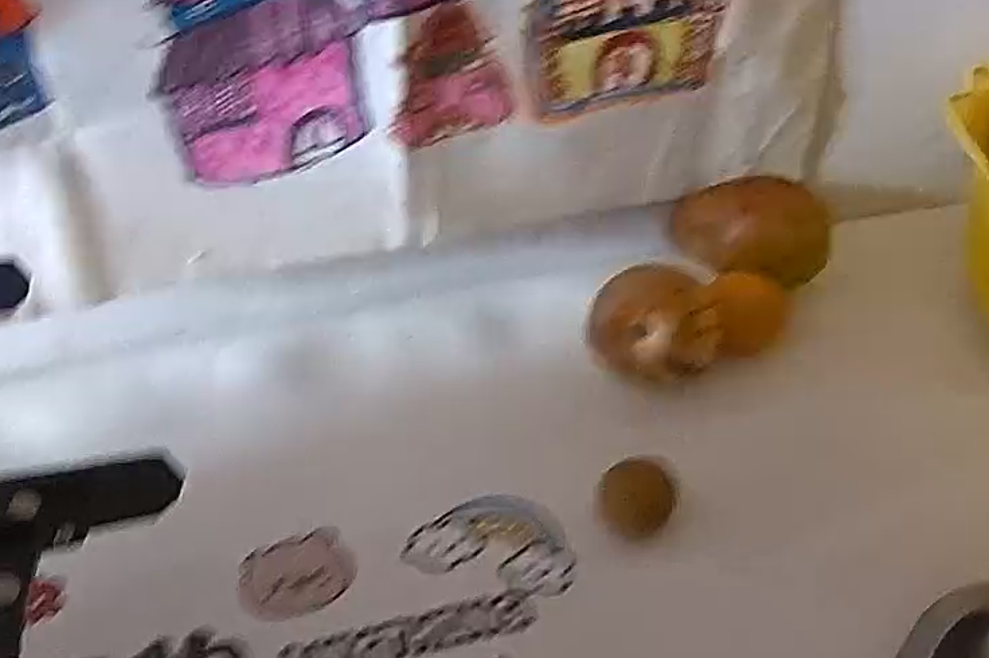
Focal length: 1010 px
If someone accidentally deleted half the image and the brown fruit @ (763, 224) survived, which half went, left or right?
left
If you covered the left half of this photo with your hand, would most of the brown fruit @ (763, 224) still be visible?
yes
